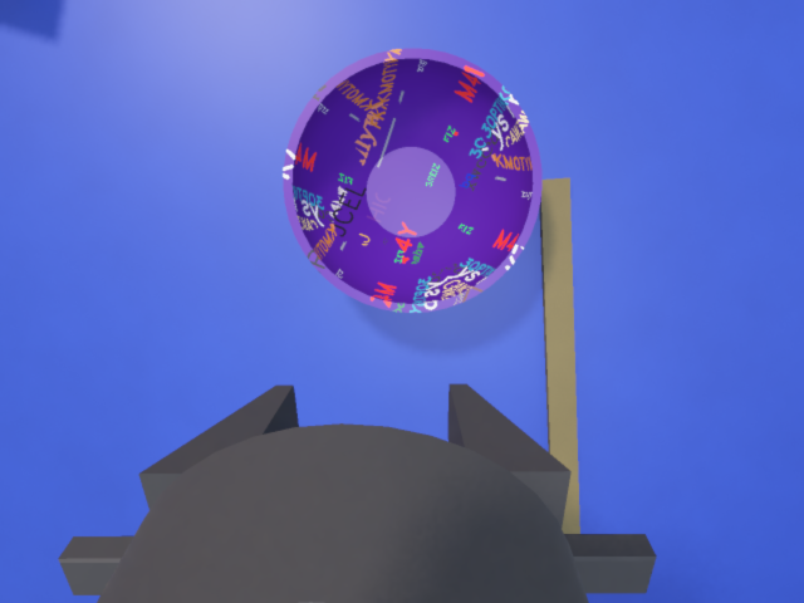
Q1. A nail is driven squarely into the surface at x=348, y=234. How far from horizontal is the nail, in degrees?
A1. 41°.

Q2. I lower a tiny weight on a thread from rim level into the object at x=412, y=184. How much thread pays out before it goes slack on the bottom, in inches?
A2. 1.6 inches.

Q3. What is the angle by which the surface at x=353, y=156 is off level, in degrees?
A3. 46°.

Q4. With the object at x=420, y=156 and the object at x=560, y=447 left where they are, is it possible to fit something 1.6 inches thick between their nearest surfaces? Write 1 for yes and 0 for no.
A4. 0

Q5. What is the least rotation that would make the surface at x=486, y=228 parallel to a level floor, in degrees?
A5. 53°.

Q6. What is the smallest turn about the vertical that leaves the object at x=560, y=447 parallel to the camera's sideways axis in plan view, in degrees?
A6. 86°.

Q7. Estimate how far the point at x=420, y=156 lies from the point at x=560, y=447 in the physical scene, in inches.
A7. 6.3 inches.

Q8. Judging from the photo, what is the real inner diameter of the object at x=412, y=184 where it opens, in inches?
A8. 3.8 inches.

